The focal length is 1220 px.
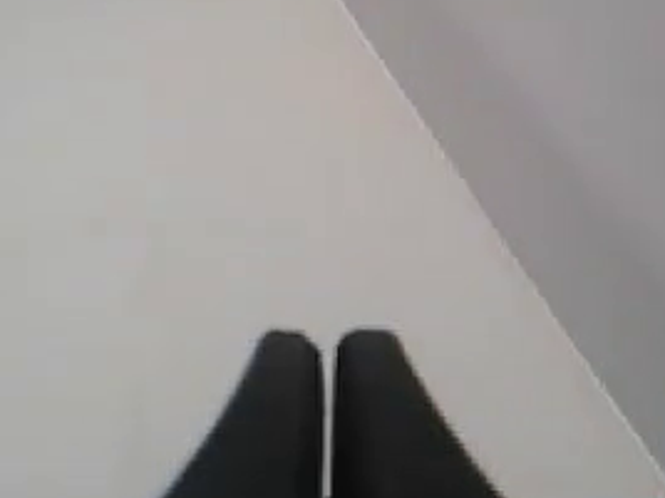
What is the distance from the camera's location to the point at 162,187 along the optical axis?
4.995 feet

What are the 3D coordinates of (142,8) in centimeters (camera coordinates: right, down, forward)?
(-28.2, -35.5, 178.4)

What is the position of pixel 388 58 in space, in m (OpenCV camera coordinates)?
(0.081, -0.277, 1.758)

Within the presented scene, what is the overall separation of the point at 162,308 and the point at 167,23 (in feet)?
1.794

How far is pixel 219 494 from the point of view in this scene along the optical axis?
0.288ft

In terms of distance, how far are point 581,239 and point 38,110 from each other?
720 mm

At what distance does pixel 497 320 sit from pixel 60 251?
512mm

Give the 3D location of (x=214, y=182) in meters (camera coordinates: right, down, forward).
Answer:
(-0.148, -0.084, 1.539)

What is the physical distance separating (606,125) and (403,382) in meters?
1.239

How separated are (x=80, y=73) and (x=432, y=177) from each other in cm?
50.3

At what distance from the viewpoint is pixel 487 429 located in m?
1.330

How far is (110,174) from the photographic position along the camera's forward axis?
5.018 ft

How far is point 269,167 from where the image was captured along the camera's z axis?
1.569 m

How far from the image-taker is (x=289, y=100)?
166.8 centimetres

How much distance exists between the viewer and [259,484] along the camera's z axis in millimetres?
89

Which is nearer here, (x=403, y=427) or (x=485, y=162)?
(x=403, y=427)

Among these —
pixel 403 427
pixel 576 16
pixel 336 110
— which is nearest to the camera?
pixel 403 427

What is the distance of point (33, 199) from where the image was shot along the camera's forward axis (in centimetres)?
148.6

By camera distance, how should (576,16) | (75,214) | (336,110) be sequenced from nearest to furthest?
(576,16) < (75,214) < (336,110)

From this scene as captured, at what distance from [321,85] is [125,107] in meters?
0.274

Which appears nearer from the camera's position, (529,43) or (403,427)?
(403,427)

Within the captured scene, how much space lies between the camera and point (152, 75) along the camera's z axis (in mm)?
1674
